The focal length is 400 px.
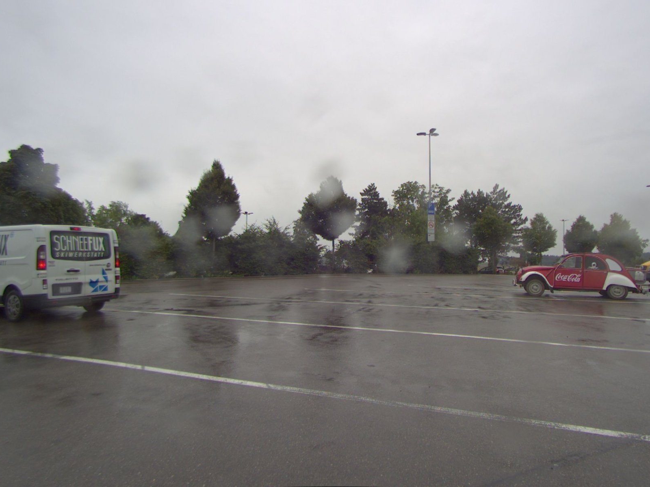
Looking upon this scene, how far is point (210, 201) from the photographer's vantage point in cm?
2265

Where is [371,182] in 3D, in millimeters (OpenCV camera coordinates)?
(7802, -9768, 66725)

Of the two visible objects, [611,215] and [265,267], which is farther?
[611,215]

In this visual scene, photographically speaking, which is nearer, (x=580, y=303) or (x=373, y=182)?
(x=580, y=303)

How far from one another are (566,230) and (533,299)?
28973 mm

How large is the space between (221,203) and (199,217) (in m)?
1.41

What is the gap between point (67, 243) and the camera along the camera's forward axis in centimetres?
829

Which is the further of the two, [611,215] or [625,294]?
[611,215]

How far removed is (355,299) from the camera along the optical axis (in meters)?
26.8

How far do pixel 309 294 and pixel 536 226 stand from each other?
72.6 ft

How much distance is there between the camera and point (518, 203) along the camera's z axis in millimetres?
53296

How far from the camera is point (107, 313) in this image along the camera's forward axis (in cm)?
896

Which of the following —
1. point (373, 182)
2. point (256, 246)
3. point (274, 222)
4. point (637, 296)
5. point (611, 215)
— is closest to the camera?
point (637, 296)

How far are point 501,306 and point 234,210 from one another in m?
17.6

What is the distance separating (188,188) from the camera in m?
24.3

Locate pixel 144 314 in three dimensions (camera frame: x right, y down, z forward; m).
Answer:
(-9.52, 3.61, 21.36)

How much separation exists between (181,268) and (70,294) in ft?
47.8

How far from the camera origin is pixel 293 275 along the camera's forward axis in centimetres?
2500

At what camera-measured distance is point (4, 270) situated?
8.46 meters

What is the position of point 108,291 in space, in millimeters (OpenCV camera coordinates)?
(-4845, 1025, 9077)

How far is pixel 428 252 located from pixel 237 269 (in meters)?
14.0

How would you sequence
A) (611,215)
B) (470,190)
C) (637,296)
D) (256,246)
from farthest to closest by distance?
(470,190)
(611,215)
(256,246)
(637,296)

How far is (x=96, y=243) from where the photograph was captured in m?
8.82
